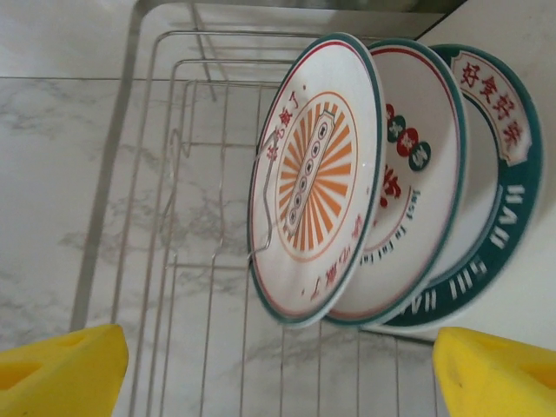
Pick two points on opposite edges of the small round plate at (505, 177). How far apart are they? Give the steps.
Real span ≈ 13.1 cm
Opposite edges: (454, 312), (496, 58)
Span in the image = sqrt((496 - 454)^2 + (312 - 58)^2) = 257 px
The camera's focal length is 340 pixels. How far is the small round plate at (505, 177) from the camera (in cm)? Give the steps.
Distance = focal length * real span / span in the image = 340 * 13.1 / 257 = 17.3 cm
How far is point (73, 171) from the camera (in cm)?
32.8
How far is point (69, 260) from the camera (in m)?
0.31
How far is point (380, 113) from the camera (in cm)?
14.6
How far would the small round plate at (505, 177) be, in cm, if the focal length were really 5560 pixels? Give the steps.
Distance = focal length * real span / span in the image = 5560 * 13.1 / 257 = 283.4 cm
